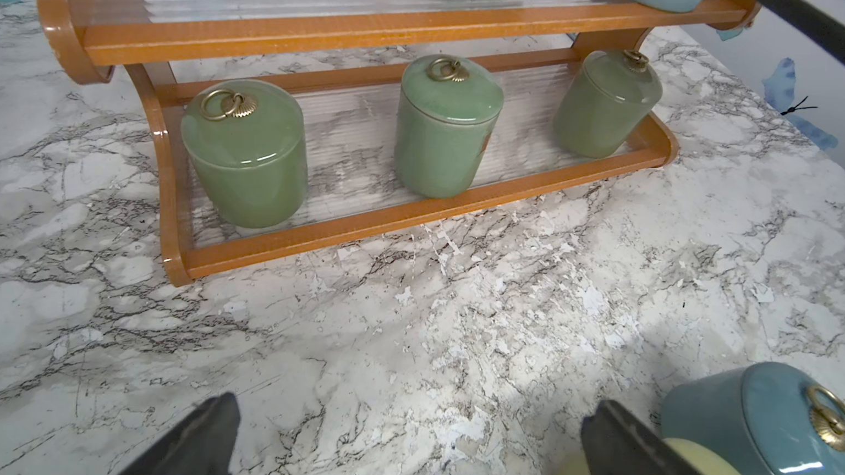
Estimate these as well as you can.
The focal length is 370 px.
How far would my fingertips travel in a straight line to get to the blue canister seen at (x=760, y=413)? Use inches. Round it. Number only.
10
how much to move the arm left or right and up or down so it lines up with the yellow-green canister seen at (x=617, y=88)
Use inches. Round it. Number only. Positive means right and down.
(+7, -1)
in the cam frame, jaws up or down toward the green canister seen at (x=452, y=97)
up
Along the approach axis only, how far from the fingertips to the yellow-green canister seen at (x=617, y=88)? Use inches. Round it. Number only.
11
For the next grasp on the green canister seen at (x=452, y=97), shift left or shift right?
right
